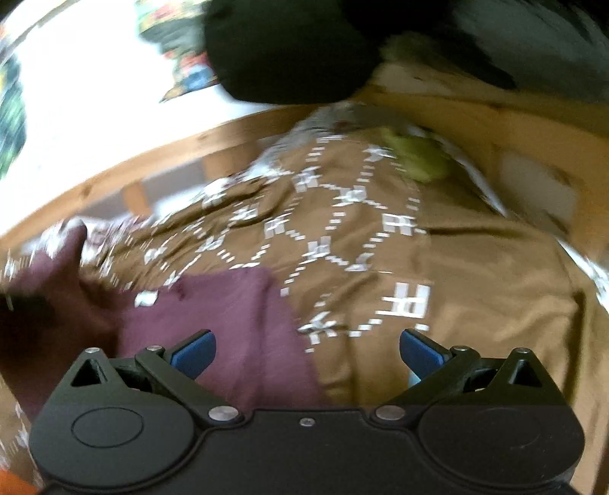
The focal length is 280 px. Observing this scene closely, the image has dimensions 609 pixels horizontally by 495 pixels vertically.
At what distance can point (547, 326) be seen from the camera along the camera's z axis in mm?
142

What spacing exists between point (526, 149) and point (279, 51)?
30.6cm

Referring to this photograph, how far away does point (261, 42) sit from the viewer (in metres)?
0.240

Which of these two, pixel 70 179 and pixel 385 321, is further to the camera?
pixel 70 179

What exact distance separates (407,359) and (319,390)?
0.309 ft

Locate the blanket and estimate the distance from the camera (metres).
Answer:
[476,286], 0.205 metres

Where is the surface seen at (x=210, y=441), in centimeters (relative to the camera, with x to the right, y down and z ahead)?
(-2.0, 3.6, 4.6)

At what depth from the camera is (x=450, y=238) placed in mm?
255

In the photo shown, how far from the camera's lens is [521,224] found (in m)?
0.227

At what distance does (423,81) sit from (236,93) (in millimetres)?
296

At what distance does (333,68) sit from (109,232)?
1.739ft

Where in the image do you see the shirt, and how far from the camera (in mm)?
(228, 316), 290 mm

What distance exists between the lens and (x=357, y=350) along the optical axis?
201 mm

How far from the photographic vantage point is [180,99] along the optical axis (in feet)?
1.620

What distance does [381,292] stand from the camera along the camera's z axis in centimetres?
21.4

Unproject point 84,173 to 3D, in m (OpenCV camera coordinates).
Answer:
(-0.524, -0.211, 0.490)

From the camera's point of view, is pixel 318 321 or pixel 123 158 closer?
pixel 318 321

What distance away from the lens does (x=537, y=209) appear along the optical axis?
10.53 inches
